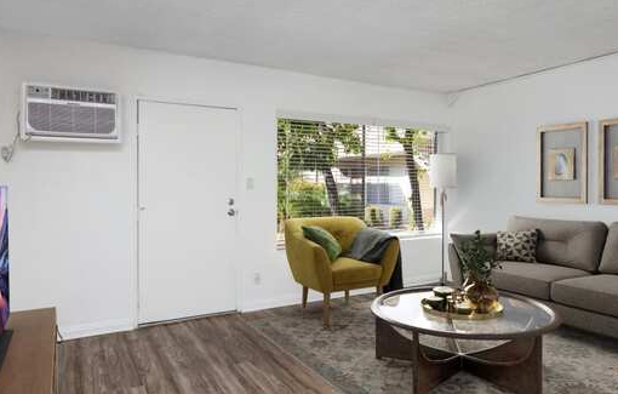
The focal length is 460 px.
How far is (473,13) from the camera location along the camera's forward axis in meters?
3.08

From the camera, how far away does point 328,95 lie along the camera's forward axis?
4947 millimetres

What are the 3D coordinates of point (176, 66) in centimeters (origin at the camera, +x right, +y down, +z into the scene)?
(-116, -115, 412)

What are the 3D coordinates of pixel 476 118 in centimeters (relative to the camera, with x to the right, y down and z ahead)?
(199, -93, 538)

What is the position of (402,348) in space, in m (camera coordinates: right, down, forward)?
(0.60, 0.96, 2.93)

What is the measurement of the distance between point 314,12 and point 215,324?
266 cm

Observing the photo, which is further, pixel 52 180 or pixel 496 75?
pixel 496 75

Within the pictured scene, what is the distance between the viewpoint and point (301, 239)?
407 cm

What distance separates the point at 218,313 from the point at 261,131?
177cm

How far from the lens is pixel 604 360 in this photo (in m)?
3.04

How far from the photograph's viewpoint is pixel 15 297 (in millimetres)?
3567

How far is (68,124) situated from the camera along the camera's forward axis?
357 cm

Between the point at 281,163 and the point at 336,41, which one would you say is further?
the point at 281,163

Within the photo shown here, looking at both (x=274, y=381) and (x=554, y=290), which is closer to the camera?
(x=274, y=381)

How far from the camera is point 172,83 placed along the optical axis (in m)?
4.11

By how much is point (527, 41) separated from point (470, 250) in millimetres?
1942

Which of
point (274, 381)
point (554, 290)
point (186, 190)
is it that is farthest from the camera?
point (186, 190)

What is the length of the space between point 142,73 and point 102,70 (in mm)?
306

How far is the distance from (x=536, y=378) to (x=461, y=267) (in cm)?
172

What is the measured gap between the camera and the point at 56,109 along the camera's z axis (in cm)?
351

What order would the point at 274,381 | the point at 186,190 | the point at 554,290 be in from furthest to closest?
the point at 186,190 → the point at 554,290 → the point at 274,381

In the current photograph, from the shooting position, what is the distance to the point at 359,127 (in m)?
5.26

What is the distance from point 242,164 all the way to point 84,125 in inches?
54.8
